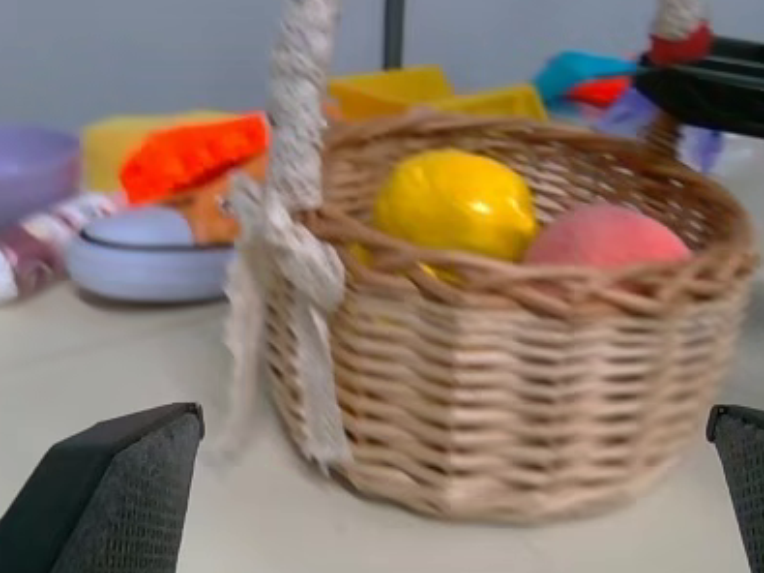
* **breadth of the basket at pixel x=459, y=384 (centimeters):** 19
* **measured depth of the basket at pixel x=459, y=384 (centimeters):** 25
